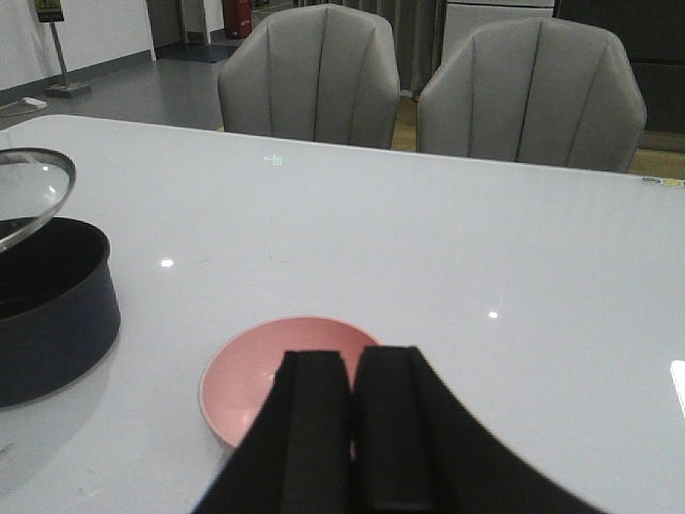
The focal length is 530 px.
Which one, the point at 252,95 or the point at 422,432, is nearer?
the point at 422,432

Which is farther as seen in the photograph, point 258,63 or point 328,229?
point 258,63

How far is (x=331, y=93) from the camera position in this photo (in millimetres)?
1381

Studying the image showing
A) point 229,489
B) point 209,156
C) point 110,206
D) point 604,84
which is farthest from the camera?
point 604,84

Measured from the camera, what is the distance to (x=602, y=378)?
1.459ft

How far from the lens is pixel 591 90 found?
1149mm

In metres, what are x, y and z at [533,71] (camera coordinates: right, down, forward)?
(0.444, -0.397, 1.216)

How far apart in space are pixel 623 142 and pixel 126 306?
1.012 metres

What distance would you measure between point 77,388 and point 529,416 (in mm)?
359

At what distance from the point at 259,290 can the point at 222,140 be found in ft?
1.578

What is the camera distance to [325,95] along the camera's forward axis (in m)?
1.392

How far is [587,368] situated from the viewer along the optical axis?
455mm

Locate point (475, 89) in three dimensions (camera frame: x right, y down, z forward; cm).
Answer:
(31.6, -36.1, 123.3)

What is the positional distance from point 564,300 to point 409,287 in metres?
0.156

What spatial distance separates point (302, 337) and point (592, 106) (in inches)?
39.24

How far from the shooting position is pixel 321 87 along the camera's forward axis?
4.572 feet

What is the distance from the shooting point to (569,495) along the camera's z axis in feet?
0.229

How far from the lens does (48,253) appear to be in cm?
52.0

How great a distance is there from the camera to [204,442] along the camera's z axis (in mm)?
386

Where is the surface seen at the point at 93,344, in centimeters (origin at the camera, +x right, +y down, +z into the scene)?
(-20.4, 8.2, 43.9)

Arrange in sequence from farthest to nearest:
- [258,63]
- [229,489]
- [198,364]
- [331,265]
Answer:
[258,63] > [331,265] > [198,364] > [229,489]

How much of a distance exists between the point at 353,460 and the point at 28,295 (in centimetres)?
53.4

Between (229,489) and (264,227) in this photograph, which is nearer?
(229,489)
